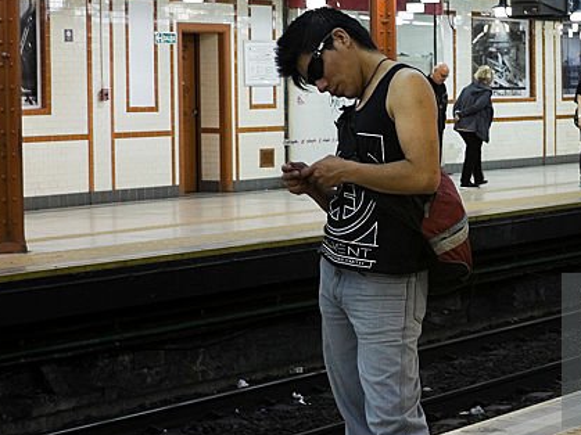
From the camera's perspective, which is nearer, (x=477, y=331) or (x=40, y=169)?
(x=477, y=331)

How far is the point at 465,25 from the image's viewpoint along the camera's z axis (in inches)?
999

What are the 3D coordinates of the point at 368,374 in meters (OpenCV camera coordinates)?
(0.22, 0.45, 4.29)

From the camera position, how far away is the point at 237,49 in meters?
21.3

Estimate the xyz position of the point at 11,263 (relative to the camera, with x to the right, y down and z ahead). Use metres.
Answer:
(-2.16, 0.36, 12.03)

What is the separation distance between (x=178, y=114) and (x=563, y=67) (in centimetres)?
967

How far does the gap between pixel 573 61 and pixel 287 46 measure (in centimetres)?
2437

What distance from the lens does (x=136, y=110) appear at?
19917mm

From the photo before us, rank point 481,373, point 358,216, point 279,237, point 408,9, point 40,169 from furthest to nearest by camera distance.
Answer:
point 408,9
point 40,169
point 279,237
point 481,373
point 358,216

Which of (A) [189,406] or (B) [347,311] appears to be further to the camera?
(A) [189,406]

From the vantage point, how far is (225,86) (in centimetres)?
2123

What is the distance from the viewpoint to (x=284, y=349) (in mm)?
13279

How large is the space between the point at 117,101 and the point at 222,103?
2.07 meters

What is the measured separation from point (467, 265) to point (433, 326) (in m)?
9.98

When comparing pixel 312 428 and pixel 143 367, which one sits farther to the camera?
pixel 143 367

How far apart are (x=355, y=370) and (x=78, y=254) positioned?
27.9 feet

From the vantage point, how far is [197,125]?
21379 millimetres

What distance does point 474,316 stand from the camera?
1497 centimetres

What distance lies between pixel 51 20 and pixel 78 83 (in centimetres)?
89

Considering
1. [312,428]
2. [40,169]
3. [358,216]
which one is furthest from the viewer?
[40,169]

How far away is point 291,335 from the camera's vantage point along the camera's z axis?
13366 mm

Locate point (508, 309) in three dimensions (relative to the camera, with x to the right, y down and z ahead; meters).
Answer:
(2.26, 0.96, 15.58)

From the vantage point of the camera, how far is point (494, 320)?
15117 millimetres
